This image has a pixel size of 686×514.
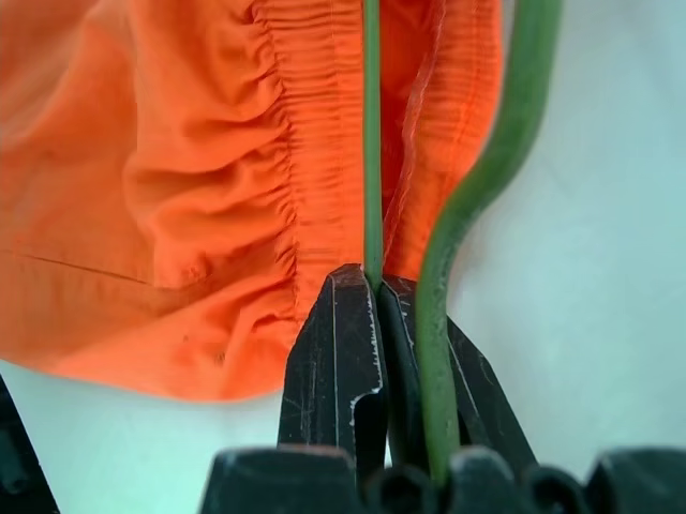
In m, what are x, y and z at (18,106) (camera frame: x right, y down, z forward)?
(-0.129, -0.060, 0.169)

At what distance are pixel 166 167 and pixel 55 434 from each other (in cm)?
14.4

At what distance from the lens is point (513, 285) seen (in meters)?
0.130

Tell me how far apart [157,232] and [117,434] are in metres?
0.103

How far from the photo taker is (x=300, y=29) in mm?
103

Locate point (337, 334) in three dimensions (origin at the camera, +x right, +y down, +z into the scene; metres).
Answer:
(0.000, 0.012, 0.067)

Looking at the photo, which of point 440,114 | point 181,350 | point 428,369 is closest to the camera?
point 428,369

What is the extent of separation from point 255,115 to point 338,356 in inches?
2.97

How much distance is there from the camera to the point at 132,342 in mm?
144

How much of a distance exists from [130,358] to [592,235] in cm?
15.5

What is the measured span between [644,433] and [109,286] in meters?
0.178

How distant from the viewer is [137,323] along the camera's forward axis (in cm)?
14.5

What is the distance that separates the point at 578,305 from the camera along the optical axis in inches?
4.96

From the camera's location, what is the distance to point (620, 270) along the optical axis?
0.124 m

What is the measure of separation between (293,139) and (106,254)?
0.090 m

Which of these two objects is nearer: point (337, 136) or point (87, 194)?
point (337, 136)

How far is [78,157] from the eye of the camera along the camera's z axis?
6.32 inches

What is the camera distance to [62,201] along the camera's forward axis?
16.2 centimetres

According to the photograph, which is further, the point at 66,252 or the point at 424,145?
the point at 66,252

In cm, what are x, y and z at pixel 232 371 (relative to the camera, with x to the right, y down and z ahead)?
(-3.2, 3.5, 12.6)

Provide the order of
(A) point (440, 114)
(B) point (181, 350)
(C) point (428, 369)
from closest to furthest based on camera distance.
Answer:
(C) point (428, 369) → (A) point (440, 114) → (B) point (181, 350)

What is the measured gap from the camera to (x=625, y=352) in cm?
12.2

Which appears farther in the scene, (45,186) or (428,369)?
(45,186)
